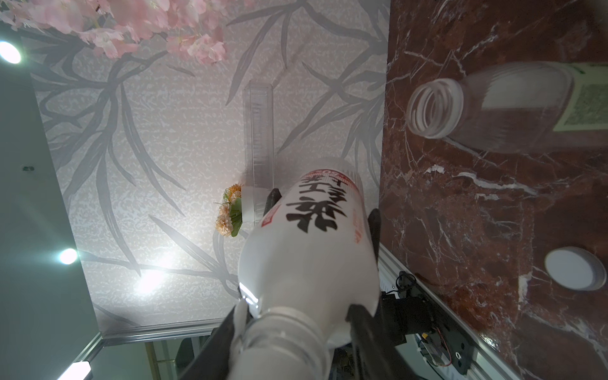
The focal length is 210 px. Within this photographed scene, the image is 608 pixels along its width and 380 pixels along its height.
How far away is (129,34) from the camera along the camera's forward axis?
0.250 m

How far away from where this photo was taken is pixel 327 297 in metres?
0.085

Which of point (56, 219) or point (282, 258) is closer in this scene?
point (282, 258)

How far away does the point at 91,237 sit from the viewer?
66.4cm

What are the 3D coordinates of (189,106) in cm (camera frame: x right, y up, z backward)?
(-30.4, 22.4, -60.6)

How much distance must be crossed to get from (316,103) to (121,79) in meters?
0.536

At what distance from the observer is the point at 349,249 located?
0.094 m

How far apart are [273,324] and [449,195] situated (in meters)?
0.425

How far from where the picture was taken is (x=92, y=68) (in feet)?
1.846

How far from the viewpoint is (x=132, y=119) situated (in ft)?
1.965

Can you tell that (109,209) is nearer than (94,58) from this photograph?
No

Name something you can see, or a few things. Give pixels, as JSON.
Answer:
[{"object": "clear bottle", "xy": [513, 108]}]

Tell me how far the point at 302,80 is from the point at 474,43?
402 millimetres

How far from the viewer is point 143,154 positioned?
62.1 centimetres

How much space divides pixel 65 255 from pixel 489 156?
3.484 feet

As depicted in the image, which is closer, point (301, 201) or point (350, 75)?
point (301, 201)

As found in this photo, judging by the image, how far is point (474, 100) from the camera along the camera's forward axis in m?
0.147

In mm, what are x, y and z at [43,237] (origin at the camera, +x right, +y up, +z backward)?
(-704, -120, -592)
